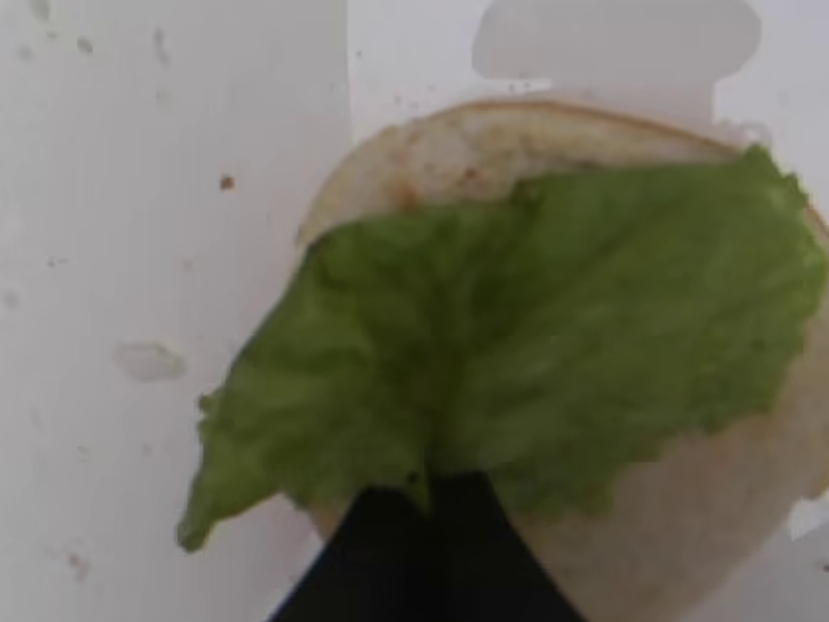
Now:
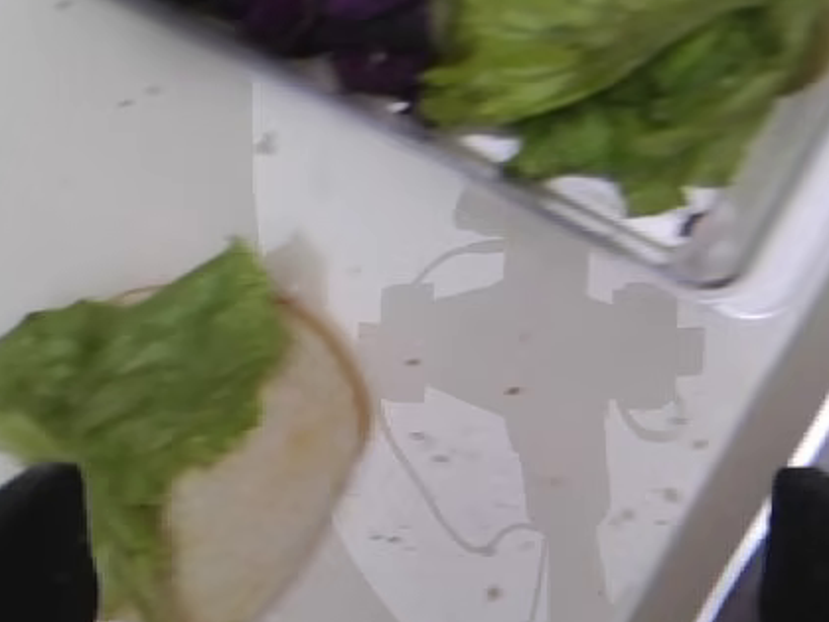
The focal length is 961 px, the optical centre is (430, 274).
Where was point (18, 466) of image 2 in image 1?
[236, 359]
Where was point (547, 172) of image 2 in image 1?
out of view
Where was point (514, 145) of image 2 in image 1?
out of view
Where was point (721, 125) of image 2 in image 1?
out of view
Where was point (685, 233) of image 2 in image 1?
out of view
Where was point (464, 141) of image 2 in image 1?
out of view
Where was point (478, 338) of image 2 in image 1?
out of view
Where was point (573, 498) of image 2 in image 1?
out of view
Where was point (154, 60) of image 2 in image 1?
out of view
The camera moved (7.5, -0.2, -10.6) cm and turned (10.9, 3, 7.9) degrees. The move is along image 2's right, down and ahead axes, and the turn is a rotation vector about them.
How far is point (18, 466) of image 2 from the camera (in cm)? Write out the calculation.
Same point in image 1: (236, 359)
Lens distortion: small
Corrected for the turn = (236, 359) rotated by (-10.9, -3, -7.9) degrees = (202, 582)
Shift in x = 202 - 18 = 184 px
Pixels from centre = 202 - 430 = -228 px
Depth = (focal length * move right - pixels from centre * move ahead) / shift = (961 * 7.5 - (-228) * (-10.6)) / 184 = (7207.5 - 2416.8) / 184 = 4790.7 / 184 = 26.0 cm
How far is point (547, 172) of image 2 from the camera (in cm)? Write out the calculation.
Same point in image 1: out of view, so can't triangulate
Estimated depth: about 22.7 cm
